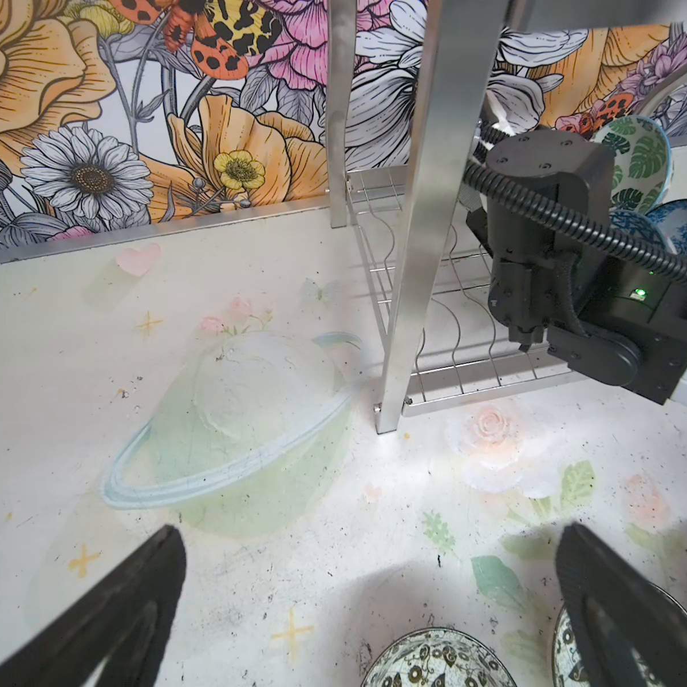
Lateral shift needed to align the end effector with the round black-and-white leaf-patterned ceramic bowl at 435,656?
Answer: Right 0.05 m
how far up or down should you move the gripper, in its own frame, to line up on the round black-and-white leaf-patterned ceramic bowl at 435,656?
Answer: Down 0.25 m
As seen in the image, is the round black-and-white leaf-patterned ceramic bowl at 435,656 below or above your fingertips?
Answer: Below
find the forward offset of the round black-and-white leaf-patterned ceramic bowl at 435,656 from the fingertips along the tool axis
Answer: ~0.09 m
